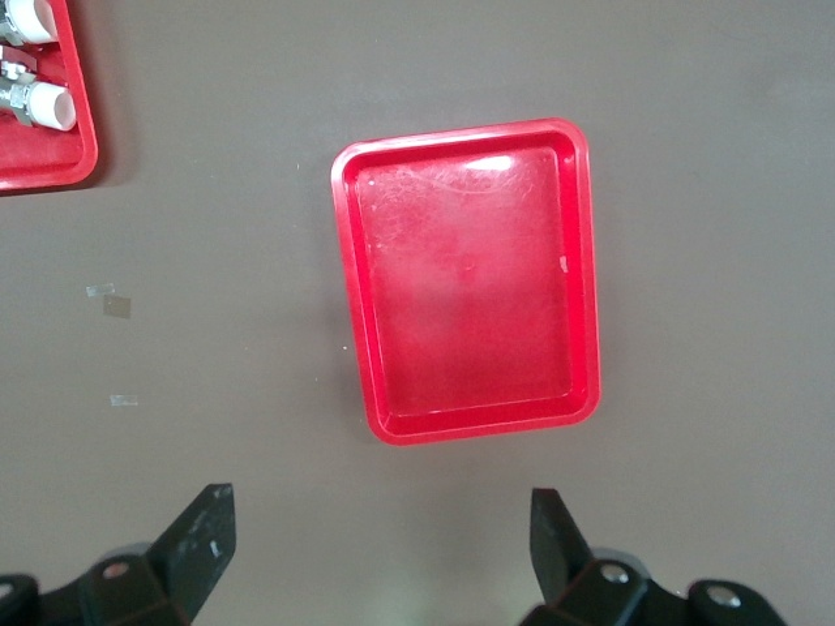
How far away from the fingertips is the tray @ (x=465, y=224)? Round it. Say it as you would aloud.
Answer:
forty-two centimetres
